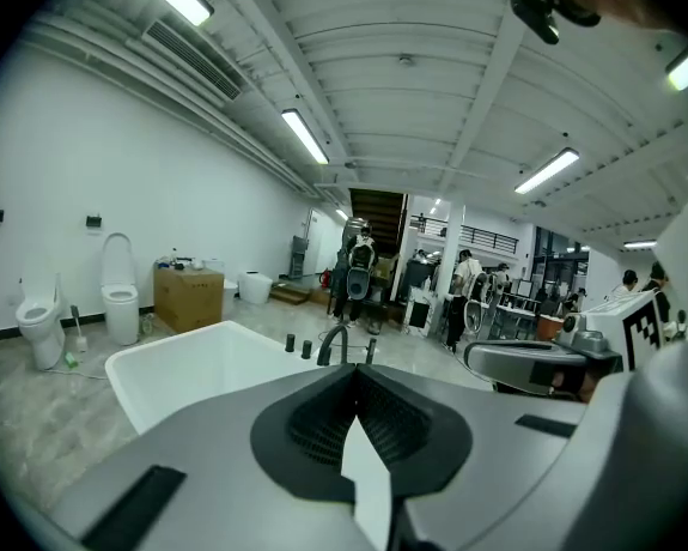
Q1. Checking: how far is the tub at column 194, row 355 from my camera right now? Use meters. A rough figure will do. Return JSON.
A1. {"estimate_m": 0.7}

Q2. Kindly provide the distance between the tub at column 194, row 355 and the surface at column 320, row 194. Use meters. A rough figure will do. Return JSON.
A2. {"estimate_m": 4.4}

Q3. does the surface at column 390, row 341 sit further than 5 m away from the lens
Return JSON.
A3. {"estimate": false}

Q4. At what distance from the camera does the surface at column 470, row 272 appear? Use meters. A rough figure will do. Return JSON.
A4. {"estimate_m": 2.3}

